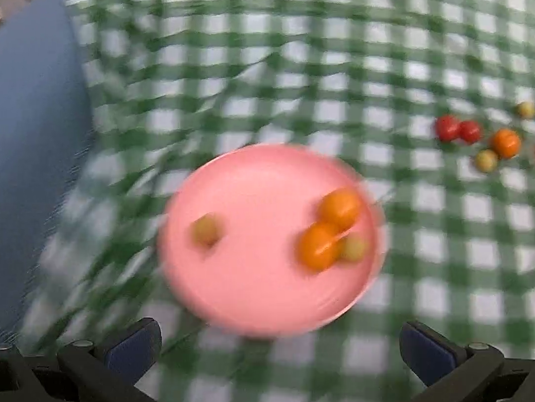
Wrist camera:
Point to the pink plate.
column 253, row 299
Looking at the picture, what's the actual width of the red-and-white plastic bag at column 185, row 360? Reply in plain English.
I can't see the red-and-white plastic bag here.
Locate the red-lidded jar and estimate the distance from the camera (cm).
I don't see a red-lidded jar.
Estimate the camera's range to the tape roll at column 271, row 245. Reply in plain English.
I can't answer that: there isn't a tape roll in the photo.
